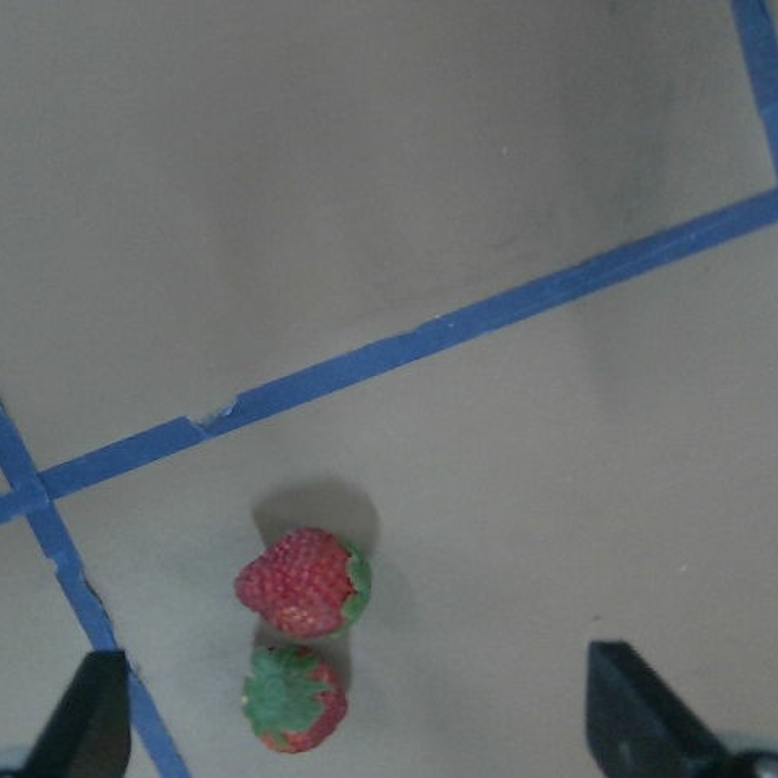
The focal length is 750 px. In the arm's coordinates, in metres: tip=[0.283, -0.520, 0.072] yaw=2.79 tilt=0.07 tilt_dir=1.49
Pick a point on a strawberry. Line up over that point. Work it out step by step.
Strawberry: at (310, 582)
Where the gripper would land: (337, 564)
Offset right in the image ≈ -0.008 m
Offset up in the image ≈ -0.004 m
Image right, in the arm's axes = (cos(yaw), sin(yaw)) = (cos(2.79), sin(2.79)) = (-0.939, 0.344)
Image up, in the arm's axes = (-sin(yaw), cos(yaw)) = (-0.344, -0.939)
Move = offset right * image right + offset up * image up = -0.008 * (-0.939, 0.344) + (-0.004) * (-0.344, -0.939) = (0.009, 0.001) m
Goal = tip + move = (0.283, -0.520) + (0.009, 0.001) = (0.292, -0.519) m
Distance to move = sqrt(0.009^2 + 0.001^2) = 0.009 m
Lined up before the move (within 0.02 m)? 0.009 < 0.02, so yes
